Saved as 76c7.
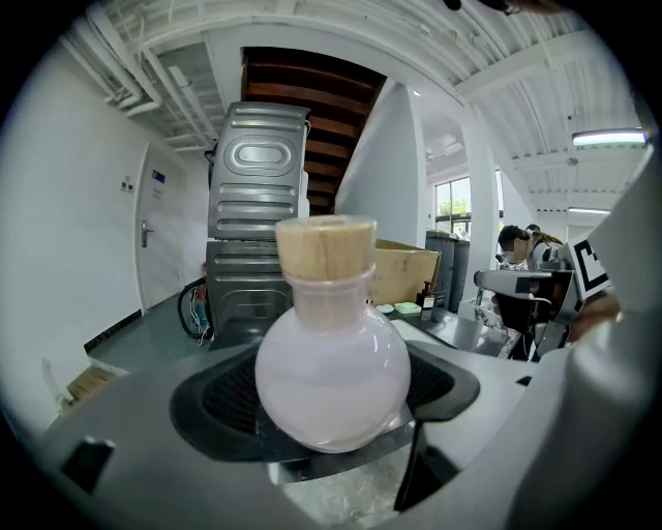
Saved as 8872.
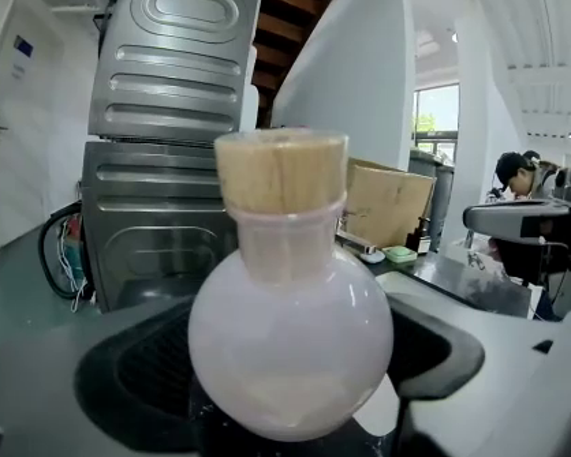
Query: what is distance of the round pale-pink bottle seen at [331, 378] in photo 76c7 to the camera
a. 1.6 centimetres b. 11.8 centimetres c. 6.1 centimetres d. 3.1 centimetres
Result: c
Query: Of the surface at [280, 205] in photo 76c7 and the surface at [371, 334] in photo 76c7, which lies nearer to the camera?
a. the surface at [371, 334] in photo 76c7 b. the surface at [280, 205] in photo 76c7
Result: a
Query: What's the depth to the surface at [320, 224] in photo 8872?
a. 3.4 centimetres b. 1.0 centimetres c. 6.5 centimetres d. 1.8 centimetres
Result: c
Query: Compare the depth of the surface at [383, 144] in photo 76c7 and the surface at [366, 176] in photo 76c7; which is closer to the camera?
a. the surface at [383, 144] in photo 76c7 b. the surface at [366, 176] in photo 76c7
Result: a
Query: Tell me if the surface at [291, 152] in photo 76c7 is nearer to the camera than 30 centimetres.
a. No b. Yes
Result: a
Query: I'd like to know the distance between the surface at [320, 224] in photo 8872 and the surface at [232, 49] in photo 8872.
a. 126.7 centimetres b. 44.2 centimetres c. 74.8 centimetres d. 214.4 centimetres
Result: c
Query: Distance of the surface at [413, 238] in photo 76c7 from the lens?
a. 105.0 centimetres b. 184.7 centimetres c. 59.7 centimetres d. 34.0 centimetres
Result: a
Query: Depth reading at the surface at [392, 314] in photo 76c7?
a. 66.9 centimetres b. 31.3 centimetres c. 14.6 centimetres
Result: a
